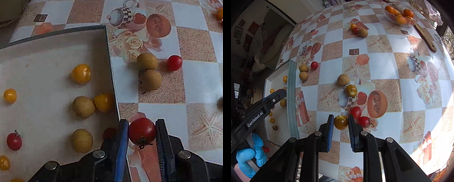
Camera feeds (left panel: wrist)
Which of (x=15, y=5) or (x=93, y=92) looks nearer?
(x=93, y=92)

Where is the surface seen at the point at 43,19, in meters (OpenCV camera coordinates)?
(-0.134, -0.128, 0.260)

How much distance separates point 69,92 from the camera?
20.7 cm

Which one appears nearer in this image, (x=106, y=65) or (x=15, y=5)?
(x=106, y=65)

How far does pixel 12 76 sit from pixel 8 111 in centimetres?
5.6

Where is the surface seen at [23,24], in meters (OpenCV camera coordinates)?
(-0.178, -0.123, 0.259)

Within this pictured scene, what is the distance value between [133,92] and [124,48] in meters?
0.069

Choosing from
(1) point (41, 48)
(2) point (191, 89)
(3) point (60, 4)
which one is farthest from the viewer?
(3) point (60, 4)

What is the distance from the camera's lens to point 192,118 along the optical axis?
18.6cm

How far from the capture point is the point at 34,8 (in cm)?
27.2

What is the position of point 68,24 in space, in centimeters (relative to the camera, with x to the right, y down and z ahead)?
(-7.9, -11.2, 25.4)

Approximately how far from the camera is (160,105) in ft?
0.644

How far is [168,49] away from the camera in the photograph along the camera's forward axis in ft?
0.727

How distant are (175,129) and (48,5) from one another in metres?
0.317

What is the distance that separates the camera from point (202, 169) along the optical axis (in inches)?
2.20

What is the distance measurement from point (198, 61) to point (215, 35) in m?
0.077

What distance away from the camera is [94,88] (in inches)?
8.18

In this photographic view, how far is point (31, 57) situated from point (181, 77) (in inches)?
9.08

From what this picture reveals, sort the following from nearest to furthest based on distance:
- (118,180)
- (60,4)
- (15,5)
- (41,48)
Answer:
1. (118,180)
2. (41,48)
3. (60,4)
4. (15,5)

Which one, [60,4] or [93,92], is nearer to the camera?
[93,92]

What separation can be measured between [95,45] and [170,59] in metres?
0.110

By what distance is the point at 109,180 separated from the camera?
0.066m

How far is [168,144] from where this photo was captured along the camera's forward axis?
82 millimetres
